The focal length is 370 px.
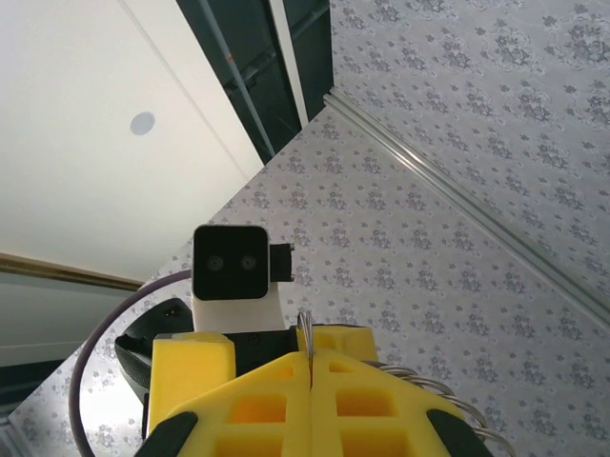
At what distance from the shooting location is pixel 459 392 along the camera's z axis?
0.716 m

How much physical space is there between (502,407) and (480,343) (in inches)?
4.79

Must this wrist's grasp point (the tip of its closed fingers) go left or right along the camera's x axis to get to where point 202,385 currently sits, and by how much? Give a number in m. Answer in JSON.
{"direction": "left", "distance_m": 0.033}

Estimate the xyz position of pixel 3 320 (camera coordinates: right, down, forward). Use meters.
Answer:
(-1.739, 0.526, 2.116)

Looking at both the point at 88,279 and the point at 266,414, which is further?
the point at 88,279

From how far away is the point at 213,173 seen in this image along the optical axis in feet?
8.945

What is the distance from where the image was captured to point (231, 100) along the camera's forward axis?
2472 millimetres

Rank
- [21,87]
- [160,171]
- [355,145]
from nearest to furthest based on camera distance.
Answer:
[355,145] → [21,87] → [160,171]

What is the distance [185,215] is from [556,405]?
8.431 ft

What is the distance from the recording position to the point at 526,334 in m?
0.730

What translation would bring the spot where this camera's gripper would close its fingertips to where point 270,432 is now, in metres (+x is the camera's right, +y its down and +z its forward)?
(-0.007, -0.003, -0.034)

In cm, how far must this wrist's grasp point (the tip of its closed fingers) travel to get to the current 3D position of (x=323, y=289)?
71.0

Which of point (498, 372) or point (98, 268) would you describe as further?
point (98, 268)

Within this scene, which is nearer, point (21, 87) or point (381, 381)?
point (381, 381)

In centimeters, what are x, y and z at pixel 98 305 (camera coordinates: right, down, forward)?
(-153.0, 56.2, 272.3)

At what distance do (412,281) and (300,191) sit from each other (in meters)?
0.316

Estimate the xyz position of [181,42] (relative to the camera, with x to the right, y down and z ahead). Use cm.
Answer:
(-60.1, -90.1, 178.0)

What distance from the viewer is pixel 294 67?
2530 mm

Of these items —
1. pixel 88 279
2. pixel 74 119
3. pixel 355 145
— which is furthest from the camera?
pixel 88 279

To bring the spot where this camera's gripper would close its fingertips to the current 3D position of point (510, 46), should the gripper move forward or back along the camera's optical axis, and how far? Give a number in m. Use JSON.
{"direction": "forward", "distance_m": 0.362}

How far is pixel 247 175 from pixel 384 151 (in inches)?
92.91

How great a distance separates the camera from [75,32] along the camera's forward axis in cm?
140.5

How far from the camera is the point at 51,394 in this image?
2.611 ft

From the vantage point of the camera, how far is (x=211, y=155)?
8.389 ft

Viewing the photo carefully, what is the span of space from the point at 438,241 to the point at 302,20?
2.416 m

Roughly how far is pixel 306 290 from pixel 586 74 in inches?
22.99

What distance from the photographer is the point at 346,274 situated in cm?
80.0
